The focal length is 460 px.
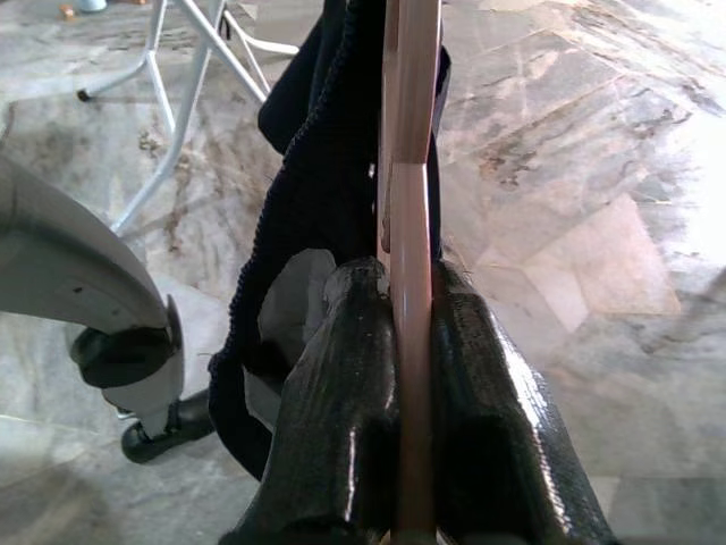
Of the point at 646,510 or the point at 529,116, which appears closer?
the point at 646,510

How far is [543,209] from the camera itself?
104.6 cm

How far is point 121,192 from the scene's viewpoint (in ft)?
3.316

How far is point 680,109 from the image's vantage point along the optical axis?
51.19 inches

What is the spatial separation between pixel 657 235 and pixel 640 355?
0.319 metres

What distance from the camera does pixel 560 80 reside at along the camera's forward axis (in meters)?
1.341

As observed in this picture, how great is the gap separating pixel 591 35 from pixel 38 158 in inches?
64.50

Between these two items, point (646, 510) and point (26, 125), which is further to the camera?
point (26, 125)

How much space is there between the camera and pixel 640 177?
1.132 metres

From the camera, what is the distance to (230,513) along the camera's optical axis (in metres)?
0.670

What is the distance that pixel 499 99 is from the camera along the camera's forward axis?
1.265 meters

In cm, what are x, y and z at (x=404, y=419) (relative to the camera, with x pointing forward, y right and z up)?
(6.3, 0.6, -2.1)

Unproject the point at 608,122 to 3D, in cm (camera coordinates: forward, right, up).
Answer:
(124.7, 66.7, 39.2)

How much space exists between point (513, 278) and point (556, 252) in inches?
5.05

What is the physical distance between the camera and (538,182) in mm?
1094

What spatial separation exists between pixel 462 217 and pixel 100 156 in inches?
33.35

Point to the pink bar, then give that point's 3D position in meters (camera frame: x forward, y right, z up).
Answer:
(411, 170), at (0.078, 0.008, 0.016)

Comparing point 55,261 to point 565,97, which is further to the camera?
point 565,97
